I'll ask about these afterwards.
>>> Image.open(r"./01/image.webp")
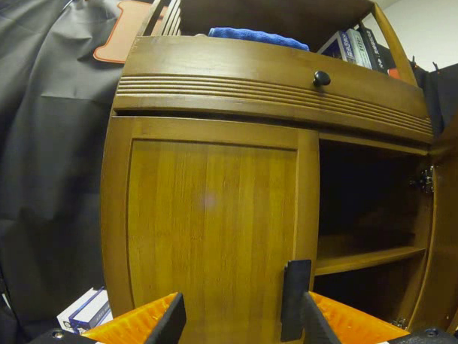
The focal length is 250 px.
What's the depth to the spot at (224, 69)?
29.6 centimeters
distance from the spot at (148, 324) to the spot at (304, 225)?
22.6 centimeters
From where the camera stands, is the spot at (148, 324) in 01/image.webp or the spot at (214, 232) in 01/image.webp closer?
The spot at (148, 324) in 01/image.webp
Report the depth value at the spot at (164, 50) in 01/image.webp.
29.1 centimeters
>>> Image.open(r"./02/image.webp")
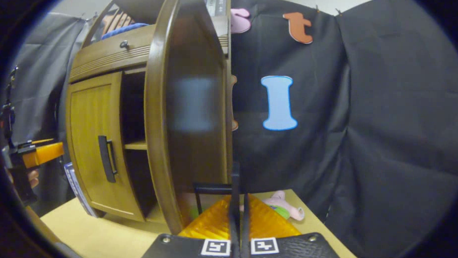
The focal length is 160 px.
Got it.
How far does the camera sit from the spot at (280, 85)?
78.3 centimeters
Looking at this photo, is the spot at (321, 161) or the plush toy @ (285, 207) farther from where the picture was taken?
The spot at (321, 161)
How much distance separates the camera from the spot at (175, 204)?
10.8 centimeters
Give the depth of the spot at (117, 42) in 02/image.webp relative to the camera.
33.2 centimeters
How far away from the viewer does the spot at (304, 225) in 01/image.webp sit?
27.8 centimeters
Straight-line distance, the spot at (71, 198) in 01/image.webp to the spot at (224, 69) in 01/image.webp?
52.1 centimeters
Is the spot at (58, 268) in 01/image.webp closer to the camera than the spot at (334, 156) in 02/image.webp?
Yes
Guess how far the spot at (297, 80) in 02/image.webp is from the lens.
78.7 centimeters
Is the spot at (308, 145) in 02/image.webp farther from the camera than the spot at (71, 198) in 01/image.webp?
Yes
